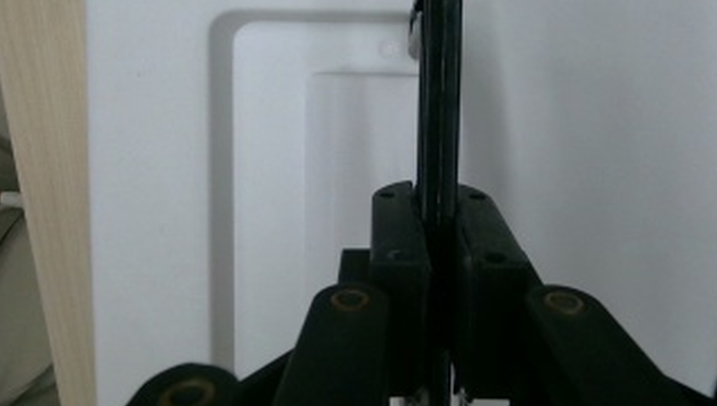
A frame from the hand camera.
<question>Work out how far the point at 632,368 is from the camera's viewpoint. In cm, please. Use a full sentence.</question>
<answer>The camera sees the point at 632,368 at a depth of 5.7 cm.</answer>
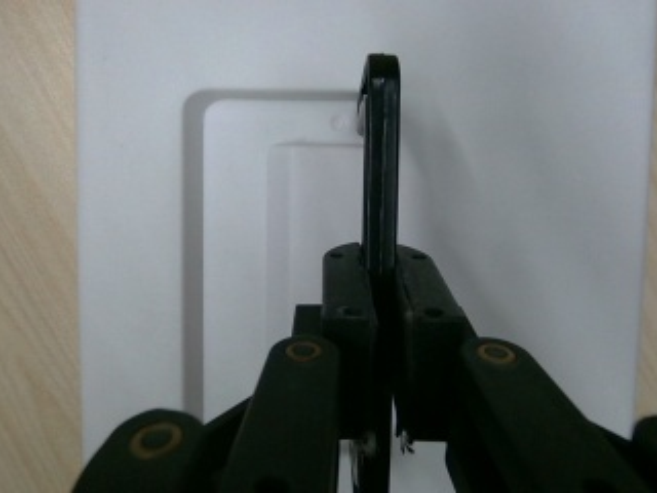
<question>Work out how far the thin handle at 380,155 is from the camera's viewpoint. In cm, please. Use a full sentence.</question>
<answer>The camera sees the thin handle at 380,155 at a depth of 8.9 cm.</answer>
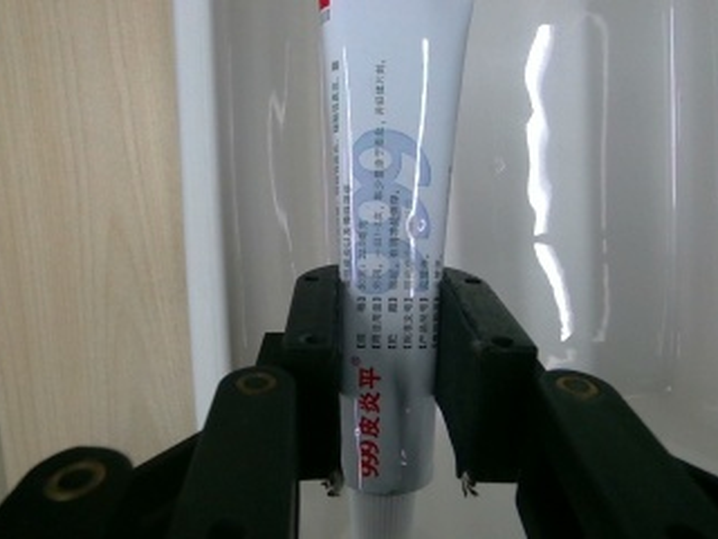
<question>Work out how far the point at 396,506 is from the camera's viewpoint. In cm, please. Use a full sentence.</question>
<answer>The camera sees the point at 396,506 at a depth of 10.2 cm.</answer>
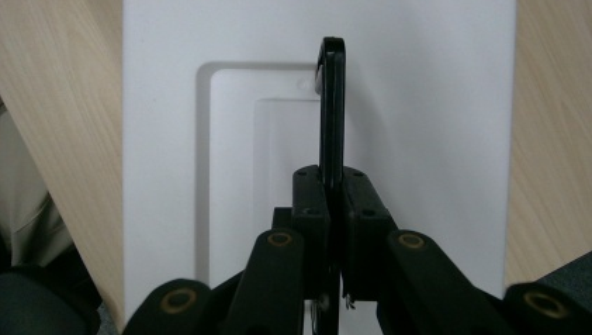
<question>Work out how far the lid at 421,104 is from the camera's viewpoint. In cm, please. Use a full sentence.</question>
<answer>The camera sees the lid at 421,104 at a depth of 16.7 cm.</answer>
